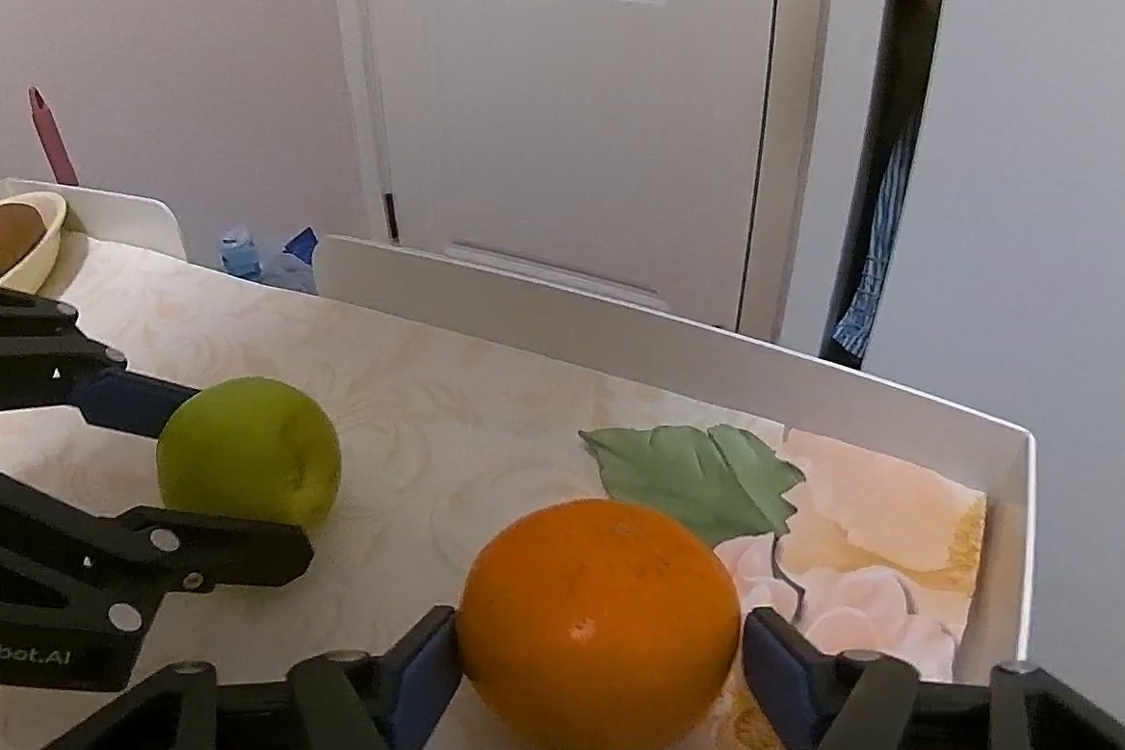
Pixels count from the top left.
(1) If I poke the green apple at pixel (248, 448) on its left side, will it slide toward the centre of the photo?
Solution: yes
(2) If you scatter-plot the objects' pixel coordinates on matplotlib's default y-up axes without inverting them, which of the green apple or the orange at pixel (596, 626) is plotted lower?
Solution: the green apple
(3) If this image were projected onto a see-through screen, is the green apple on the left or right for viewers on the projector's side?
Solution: left
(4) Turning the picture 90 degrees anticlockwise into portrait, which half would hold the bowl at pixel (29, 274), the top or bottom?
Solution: bottom
